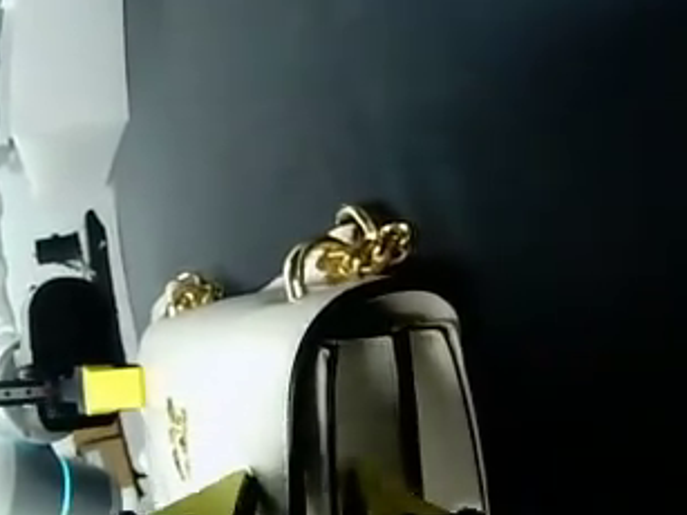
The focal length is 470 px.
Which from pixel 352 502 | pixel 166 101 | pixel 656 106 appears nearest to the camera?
pixel 656 106

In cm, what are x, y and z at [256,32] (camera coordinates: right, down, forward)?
(-3.7, -10.3, 19.6)

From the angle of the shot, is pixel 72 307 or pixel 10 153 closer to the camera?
pixel 72 307

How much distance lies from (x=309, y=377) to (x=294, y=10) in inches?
5.50

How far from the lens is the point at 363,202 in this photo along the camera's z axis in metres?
0.146

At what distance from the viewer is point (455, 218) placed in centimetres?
11.6

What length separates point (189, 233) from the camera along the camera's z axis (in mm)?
323

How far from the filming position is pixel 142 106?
1.410 feet

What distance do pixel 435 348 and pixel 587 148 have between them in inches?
2.32

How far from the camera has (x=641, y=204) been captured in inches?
2.93

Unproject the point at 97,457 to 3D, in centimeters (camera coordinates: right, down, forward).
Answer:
(-133.5, 108.6, 216.5)

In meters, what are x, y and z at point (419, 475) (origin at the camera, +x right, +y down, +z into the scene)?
(0.019, 0.053, 0.106)

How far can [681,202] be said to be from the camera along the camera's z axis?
0.221ft

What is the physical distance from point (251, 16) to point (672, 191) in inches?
7.53

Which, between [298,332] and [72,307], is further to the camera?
[72,307]

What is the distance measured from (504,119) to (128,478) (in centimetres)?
280.9

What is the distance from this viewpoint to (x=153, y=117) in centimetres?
39.0

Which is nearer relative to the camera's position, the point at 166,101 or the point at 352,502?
the point at 352,502

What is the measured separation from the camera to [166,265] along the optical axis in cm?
39.5

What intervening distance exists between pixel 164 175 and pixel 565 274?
0.346 m

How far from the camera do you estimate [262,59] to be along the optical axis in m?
0.194

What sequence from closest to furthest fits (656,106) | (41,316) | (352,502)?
(656,106) < (352,502) < (41,316)

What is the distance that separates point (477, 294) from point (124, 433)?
8.785 ft
